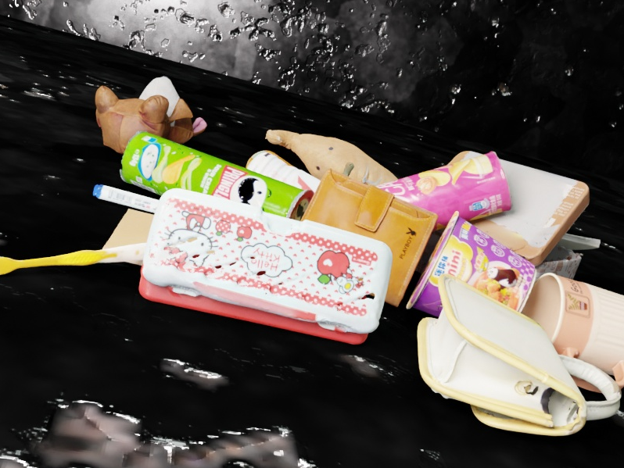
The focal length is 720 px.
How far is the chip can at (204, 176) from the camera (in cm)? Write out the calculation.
Opposite edges: (124, 151), (302, 217)
Physical size across the line of sight ≈ 22.6 cm
Apparent size = √((302 - 124)² + (217 - 151)²) = 190 px
Distance = focal length × physical size / apparent size = 720 × 22.6 / 190 = 85.6 cm
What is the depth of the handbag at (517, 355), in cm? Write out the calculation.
Opposite edges: (438, 284), (619, 406)
Physical size across the line of sight ≈ 17.9 cm
Apparent size = √((619 - 438)² + (406 - 284)²) = 218 px
Distance = focal length × physical size / apparent size = 720 × 17.9 / 218 = 59.1 cm
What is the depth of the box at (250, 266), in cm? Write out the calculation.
Opposite edges: (146, 240), (385, 292)
Physical size across the line of sight ≈ 20.6 cm
Apparent size = √((385 - 146)² + (292 - 240)²) = 245 px
Distance = focal length × physical size / apparent size = 720 × 20.6 / 245 = 60.5 cm
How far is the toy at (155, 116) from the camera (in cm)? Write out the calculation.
Opposite edges: (95, 112), (206, 128)
Physical size across the line of sight ≈ 17.0 cm
Apparent size = √((206 - 95)² + (128 - 112)²) = 112 px
Distance = focal length × physical size / apparent size = 720 × 17.0 / 112 = 109.3 cm
